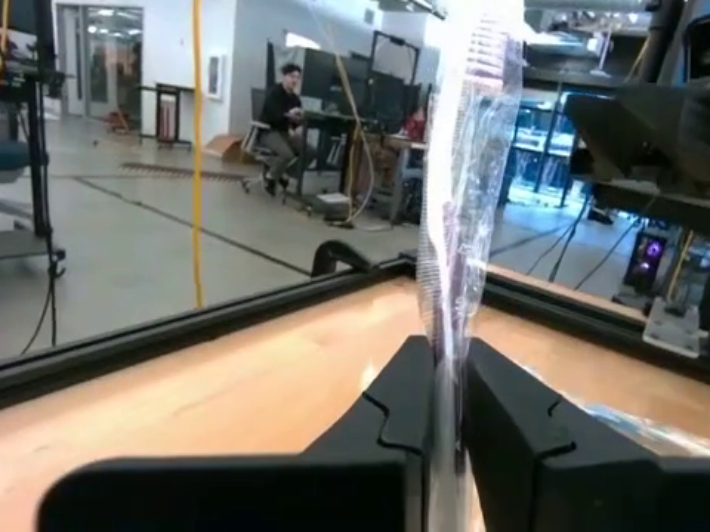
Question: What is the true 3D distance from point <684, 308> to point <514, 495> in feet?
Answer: 2.0 ft.

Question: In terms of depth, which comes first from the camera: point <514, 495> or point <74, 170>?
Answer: Point <514, 495>.

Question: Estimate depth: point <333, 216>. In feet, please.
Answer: 14.7 ft.

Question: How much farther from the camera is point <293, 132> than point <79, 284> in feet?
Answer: 7.6 ft.

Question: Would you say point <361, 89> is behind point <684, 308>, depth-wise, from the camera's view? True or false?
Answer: True.

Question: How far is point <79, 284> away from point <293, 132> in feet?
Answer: 9.2 ft.

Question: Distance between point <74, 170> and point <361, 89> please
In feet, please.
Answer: 8.8 ft.

